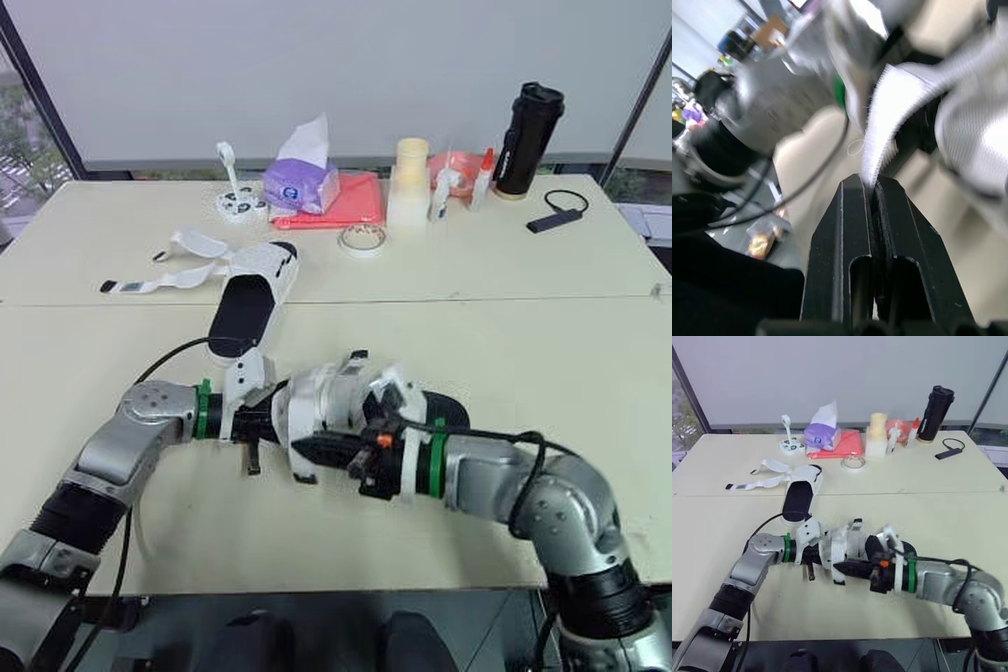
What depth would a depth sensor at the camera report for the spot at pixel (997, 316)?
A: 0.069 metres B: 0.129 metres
B
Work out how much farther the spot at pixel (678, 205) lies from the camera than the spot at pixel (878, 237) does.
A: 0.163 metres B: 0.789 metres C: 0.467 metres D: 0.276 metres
A
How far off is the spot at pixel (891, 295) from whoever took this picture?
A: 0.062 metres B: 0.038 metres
A
